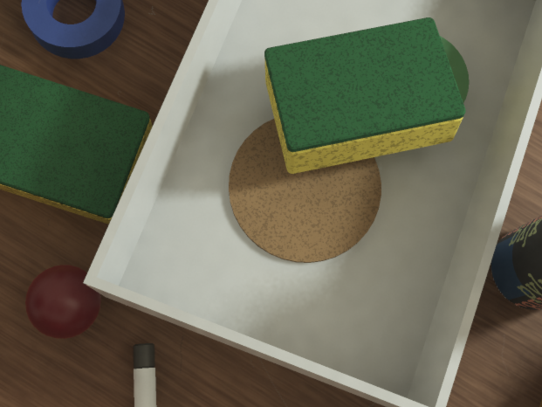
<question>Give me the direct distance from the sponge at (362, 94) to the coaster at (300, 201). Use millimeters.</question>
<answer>84</answer>
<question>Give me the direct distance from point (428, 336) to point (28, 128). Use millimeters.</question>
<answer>275</answer>
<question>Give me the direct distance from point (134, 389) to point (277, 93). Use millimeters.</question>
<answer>194</answer>
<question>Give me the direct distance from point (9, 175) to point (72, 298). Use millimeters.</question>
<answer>87</answer>
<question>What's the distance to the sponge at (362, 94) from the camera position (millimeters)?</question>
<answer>456</answer>
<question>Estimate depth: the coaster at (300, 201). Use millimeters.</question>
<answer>501</answer>
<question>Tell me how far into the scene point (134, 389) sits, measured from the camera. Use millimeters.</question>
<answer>469</answer>
